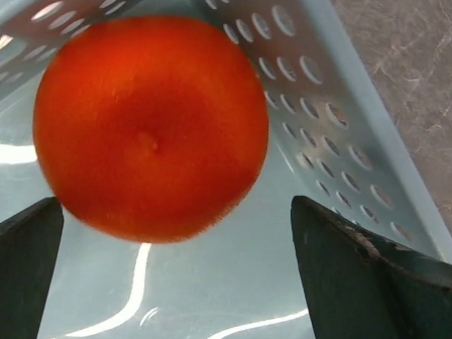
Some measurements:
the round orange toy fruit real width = 71 mm
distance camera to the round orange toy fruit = 108 mm
